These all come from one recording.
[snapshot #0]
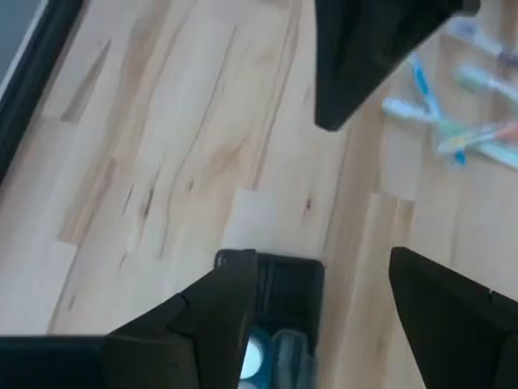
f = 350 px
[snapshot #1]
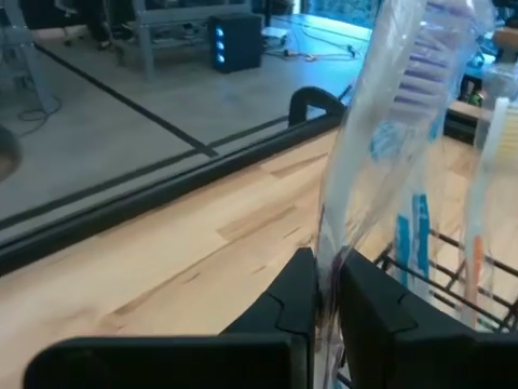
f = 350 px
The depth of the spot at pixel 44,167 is 203 centimeters.
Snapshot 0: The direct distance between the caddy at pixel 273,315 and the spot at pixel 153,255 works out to 15 centimeters.
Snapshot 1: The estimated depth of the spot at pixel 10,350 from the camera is 25 centimeters.
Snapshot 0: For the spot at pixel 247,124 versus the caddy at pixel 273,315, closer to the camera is the caddy at pixel 273,315.
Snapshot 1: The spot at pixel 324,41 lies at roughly 439 centimeters from the camera.
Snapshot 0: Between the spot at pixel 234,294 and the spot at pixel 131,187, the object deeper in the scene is the spot at pixel 131,187.
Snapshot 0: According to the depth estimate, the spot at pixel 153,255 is 34 centimeters from the camera.
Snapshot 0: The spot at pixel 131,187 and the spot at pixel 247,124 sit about 13 centimeters from each other.
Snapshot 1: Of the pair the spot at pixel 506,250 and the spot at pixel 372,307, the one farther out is the spot at pixel 506,250.
